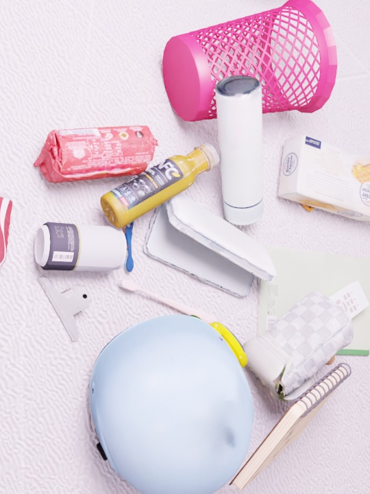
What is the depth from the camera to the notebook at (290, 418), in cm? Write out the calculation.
Edge pixels: (344, 363), (236, 488)
Actual size across the view ≈ 24.3 cm
Apparent size = √((344 − 236)² + (488 − 363)²) = 165 px
Focal length ≈ 630 px
Depth = focal length × actual size / apparent size = 630 × 24.3 / 165 = 92.8 cm
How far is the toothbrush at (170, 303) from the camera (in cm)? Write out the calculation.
Edge pixels: (119, 281), (213, 322)
Actual size across the view ≈ 15.7 cm
Apparent size = √((213 − 119)² + (322 − 281)²) = 103 px
Depth = focal length × actual size / apparent size = 630 × 15.7 / 103 = 96.0 cm
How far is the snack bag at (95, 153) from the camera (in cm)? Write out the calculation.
Edge pixels: (38, 157), (155, 150)
Actual size across the view ≈ 16.6 cm
Apparent size = √((155 − 38)² + (157 − 150)²) = 117 px
Depth = focal length × actual size / apparent size = 630 × 16.6 / 117 = 89.4 cm
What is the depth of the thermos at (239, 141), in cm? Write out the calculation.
Edge pixels: (239, 75), (240, 225)
Actual size across the view ≈ 22.7 cm
Apparent size = √((240 − 239)² + (225 − 75)²) = 150 px
Depth = focal length × actual size / apparent size = 630 × 22.7 / 150 = 95.3 cm
